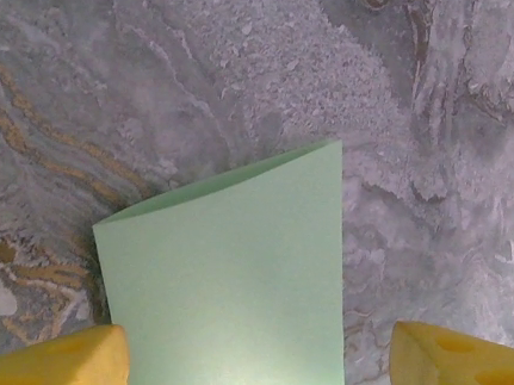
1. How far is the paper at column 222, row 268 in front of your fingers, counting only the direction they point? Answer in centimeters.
4.6 cm
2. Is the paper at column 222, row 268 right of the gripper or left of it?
Left
